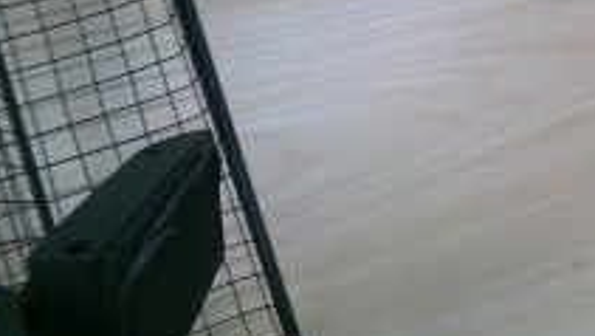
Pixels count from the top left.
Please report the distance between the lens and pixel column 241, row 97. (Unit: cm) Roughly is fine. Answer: 29 centimeters.
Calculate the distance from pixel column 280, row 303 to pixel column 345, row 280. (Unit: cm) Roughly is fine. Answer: 13 centimeters.
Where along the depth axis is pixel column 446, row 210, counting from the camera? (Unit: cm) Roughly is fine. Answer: 29 centimeters.
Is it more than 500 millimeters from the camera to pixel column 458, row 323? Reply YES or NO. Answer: NO.
